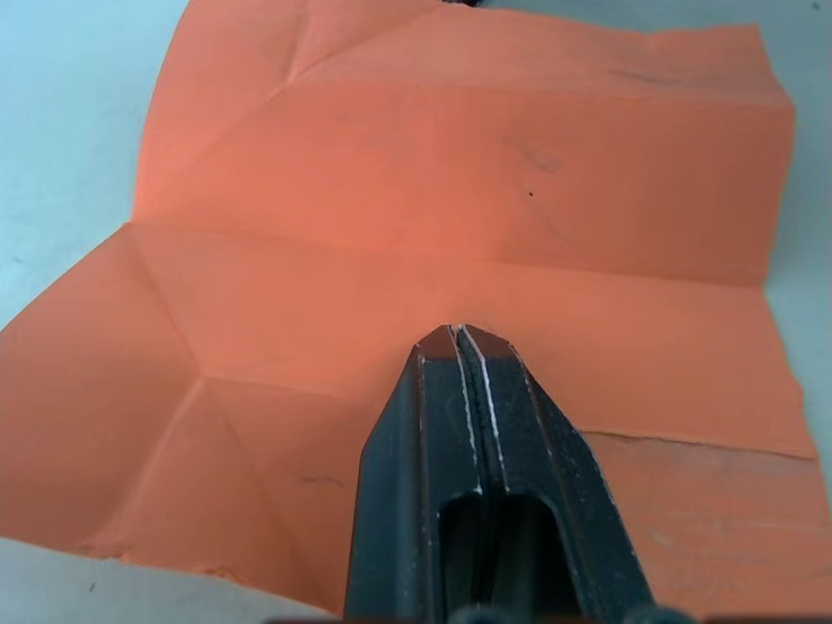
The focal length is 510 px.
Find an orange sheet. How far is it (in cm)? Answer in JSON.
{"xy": [371, 172], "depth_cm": 12.2}
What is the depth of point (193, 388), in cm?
9.7
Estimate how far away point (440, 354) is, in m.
0.08
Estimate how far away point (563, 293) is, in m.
0.11
